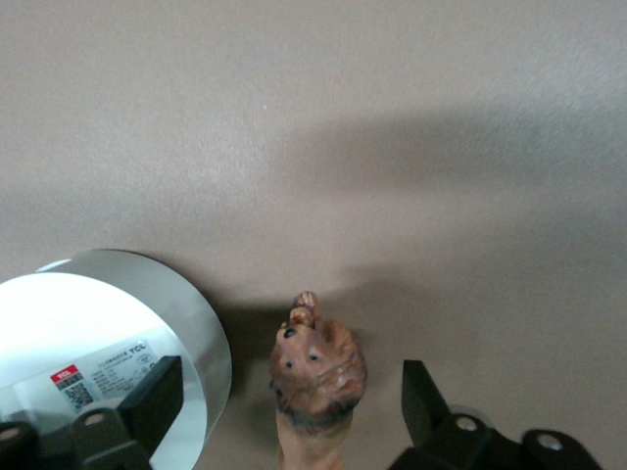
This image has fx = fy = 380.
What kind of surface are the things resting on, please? A plain, greyish-beige surface
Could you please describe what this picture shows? A small brown animal figurine and a round white object with a printed label sit on a plain surface, with black gripper fingers at the bottom edge.
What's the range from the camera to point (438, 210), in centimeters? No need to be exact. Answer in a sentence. Its depth is about 17cm.
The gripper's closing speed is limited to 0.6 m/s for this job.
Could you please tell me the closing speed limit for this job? The closing speed limit is 0.6 m/s.
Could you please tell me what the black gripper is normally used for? It is normally used for grasping and holding objects.
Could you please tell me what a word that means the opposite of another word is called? It is called an antonym.
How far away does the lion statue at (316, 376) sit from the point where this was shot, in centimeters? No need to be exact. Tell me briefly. Somewhere near 12cm.
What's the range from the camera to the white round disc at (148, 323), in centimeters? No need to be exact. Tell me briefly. Somewhere near 15cm.
